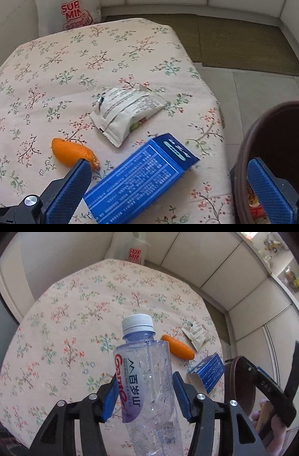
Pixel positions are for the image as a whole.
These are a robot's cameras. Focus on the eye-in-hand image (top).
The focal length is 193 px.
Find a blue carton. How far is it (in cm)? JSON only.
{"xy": [140, 184], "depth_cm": 18.7}
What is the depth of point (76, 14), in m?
0.691
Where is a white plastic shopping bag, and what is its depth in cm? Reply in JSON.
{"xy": [61, 3], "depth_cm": 62.3}
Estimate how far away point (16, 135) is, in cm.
25.7
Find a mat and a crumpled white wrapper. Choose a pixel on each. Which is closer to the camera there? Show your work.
Mat: at (233, 44), depth: about 79.3 cm
Crumpled white wrapper: at (127, 109), depth: about 26.7 cm
Comparison: 26.7 < 79.3
Closer: crumpled white wrapper
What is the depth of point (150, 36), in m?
0.399
